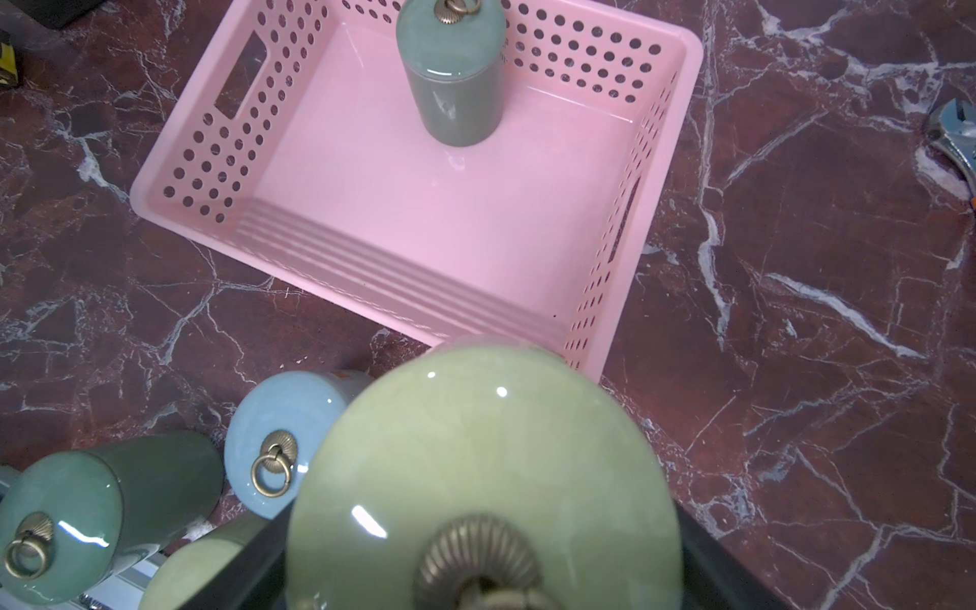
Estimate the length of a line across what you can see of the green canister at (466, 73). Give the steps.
True size ≈ 7.1 cm
Edges: (406, 73), (502, 73)
Size in the image = 502 − 406 = 96 px
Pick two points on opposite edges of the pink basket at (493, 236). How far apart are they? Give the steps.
True size ≈ 34.1 cm
Edges: (195, 72), (652, 217)
Size in the image = √((652 − 195)² + (217 − 72)²) = 479 px
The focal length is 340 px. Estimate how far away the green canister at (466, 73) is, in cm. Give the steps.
Distance from the camera = focal length × true size / size in the image = 340 × 7.1 / 96 = 25.1 cm
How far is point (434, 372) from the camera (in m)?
0.07
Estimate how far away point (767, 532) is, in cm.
26.2
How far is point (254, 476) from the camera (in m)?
0.19
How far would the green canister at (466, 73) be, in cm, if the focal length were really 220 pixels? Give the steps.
Distance from the camera = focal length × true size / size in the image = 220 × 7.1 / 96 = 16.3 cm
